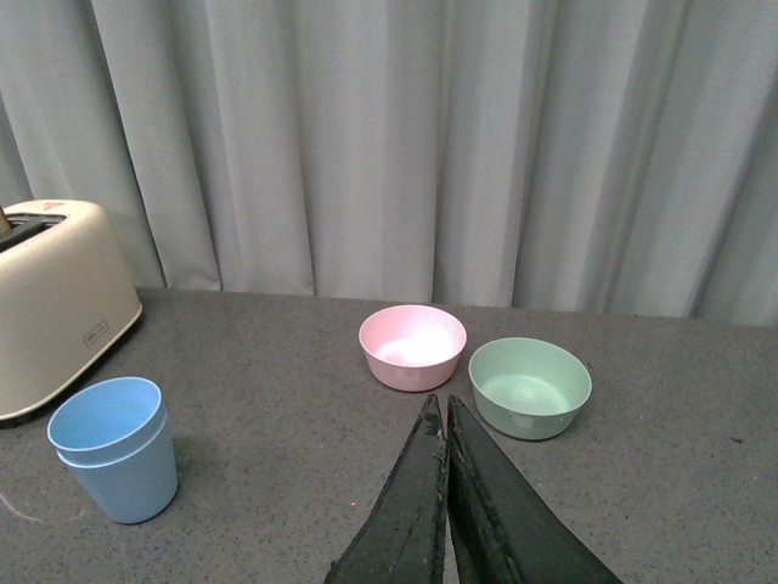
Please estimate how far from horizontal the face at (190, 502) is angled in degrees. Around 0°
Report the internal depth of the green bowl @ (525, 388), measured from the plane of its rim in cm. Around 4 centimeters
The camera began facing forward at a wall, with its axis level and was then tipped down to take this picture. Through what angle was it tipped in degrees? Around 29°
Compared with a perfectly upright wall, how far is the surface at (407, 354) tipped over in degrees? Around 80°
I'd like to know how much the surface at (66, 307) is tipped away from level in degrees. Around 87°
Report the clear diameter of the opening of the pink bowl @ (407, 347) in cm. Around 11 centimeters
